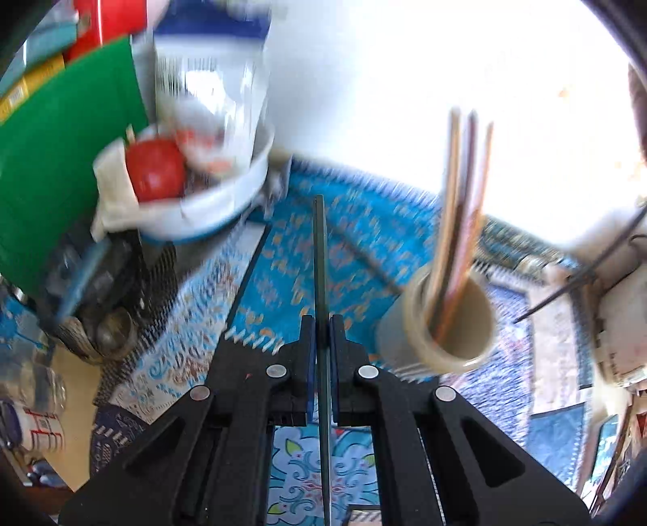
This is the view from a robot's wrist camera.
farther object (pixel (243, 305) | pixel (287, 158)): pixel (287, 158)
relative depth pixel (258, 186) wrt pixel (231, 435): 7.6 inches
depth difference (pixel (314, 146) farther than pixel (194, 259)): 2.9 inches
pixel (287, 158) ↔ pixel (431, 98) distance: 8.3 inches
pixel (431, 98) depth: 8.7 inches
